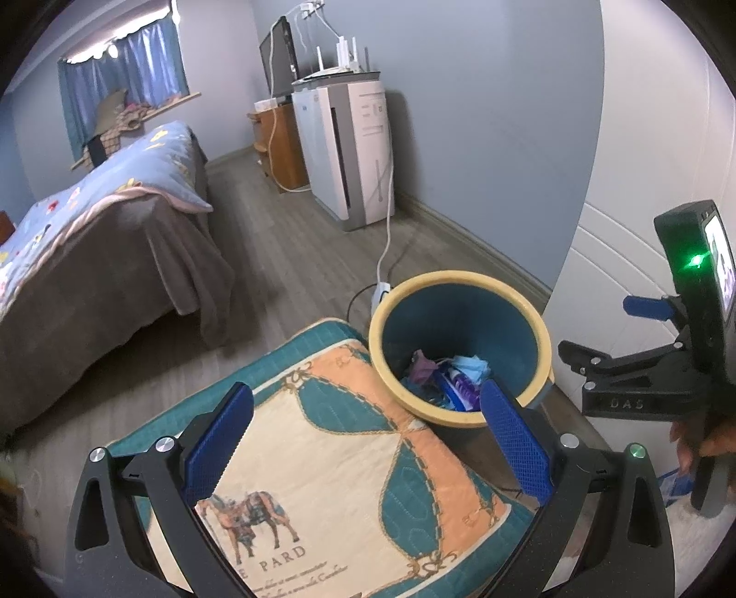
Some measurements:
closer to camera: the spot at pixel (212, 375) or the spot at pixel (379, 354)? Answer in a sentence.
I'd say the spot at pixel (379, 354).
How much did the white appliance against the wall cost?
I can't tell its price from the photo.
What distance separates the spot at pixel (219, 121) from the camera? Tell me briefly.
2222 mm, roughly.
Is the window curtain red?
No, it's blue.
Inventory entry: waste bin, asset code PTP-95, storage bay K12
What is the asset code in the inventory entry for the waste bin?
The asset code is PTP-95.
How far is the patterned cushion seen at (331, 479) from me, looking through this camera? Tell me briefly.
Looks like 282 mm.
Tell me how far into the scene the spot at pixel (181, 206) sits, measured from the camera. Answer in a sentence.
I'd say 597 mm.
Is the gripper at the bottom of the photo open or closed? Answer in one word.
Open
